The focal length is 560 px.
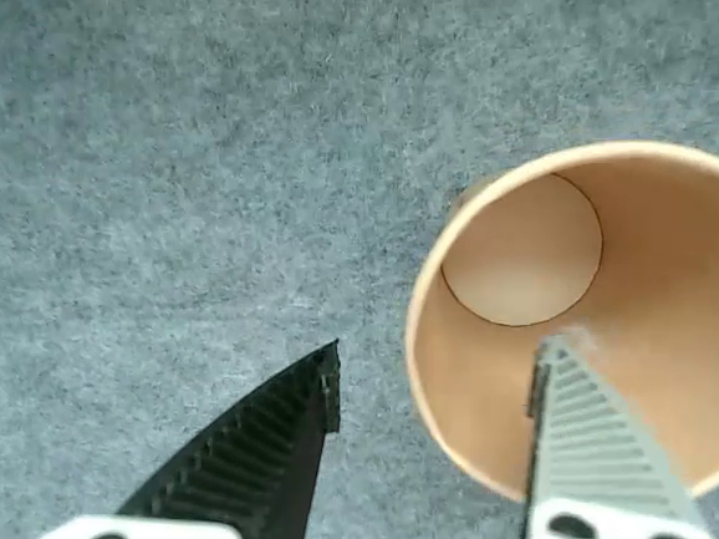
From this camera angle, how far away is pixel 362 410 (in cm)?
20.7

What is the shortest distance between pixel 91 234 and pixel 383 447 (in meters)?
0.130

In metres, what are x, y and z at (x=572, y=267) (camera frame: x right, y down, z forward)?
(0.070, -0.001, 0.183)

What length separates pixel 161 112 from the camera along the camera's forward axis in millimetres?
188

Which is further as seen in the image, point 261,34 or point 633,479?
point 261,34

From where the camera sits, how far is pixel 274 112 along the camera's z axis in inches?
7.25

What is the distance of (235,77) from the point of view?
18.3cm

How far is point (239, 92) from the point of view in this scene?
184 mm

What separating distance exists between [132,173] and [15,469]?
0.436ft

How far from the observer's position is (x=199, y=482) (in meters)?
0.089

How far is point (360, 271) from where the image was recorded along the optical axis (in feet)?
0.637

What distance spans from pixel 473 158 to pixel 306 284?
71mm

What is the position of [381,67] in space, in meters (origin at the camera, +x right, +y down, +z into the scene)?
(0.007, -0.063, 0.177)

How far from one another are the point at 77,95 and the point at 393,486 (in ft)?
0.580

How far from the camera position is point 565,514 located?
2.99 inches

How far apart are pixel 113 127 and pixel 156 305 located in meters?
0.063

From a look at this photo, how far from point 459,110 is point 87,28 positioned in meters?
0.122

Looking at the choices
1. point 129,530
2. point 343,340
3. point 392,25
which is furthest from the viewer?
point 343,340

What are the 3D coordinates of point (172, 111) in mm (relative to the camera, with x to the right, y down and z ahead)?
(-62, -52, 187)

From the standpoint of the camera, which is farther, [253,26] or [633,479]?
[253,26]

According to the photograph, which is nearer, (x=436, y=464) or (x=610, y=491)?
(x=610, y=491)

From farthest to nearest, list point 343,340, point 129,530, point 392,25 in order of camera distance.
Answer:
point 343,340 → point 392,25 → point 129,530

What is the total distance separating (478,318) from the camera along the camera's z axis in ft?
0.616
